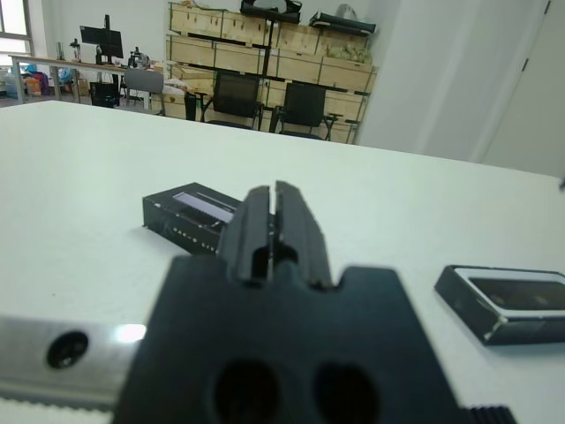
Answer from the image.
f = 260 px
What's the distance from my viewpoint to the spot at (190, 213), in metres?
0.18
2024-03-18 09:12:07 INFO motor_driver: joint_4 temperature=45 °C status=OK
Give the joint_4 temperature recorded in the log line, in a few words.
45 °C
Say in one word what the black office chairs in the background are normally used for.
Sitting
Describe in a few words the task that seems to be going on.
Possibly picking up small black boxes
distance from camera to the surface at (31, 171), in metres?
0.27
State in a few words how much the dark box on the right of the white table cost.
Can't tell from the photo
